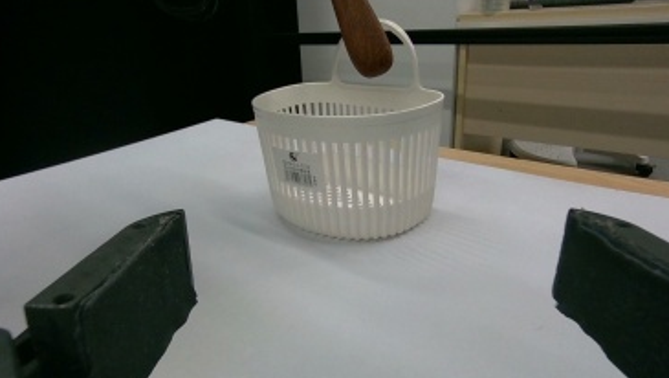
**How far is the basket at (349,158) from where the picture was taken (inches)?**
About 11.0 in

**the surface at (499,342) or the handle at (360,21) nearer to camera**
The surface at (499,342)

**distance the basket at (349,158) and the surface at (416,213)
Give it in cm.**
About 8.0 cm

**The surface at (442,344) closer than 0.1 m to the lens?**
No

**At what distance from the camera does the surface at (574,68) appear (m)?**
About 1.221 m

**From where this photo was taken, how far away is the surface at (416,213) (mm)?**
About 319 mm

